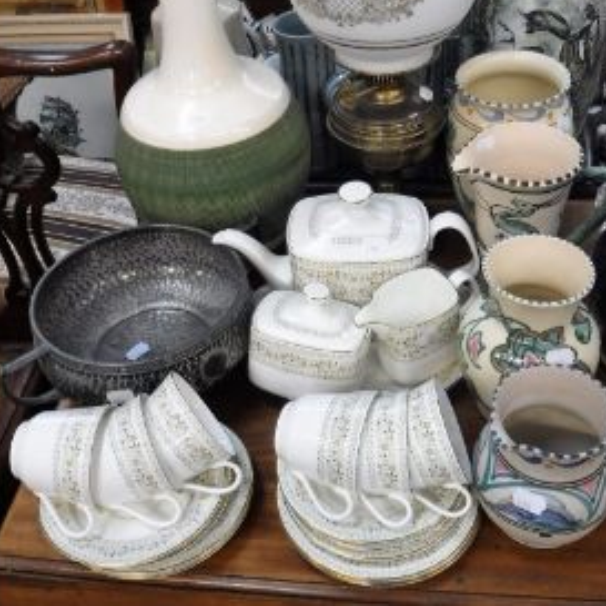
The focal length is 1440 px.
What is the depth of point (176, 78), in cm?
131.3
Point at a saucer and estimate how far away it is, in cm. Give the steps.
Pixel: (140, 538)
Endpoints: (63, 553), (247, 500)
Apparent size = √((247 - 63)² + (553 - 500)²) = 191 px
Real size ≈ 14.8 cm
Distance from the camera = focal length · real size / apparent size = 1440 · 14.8 / 191 = 111.6 cm
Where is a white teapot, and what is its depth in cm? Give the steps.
Pixel: (351, 243)
Endpoints: (216, 243), (469, 229)
Apparent size = √((469 - 216)² + (243 - 229)²) = 253 px
Real size ≈ 21.6 cm
Distance from the camera = focal length · real size / apparent size = 1440 · 21.6 / 253 = 122.9 cm
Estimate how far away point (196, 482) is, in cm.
113.3
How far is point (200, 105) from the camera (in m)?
1.302
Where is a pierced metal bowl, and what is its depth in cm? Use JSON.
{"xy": [138, 314], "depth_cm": 132.3}
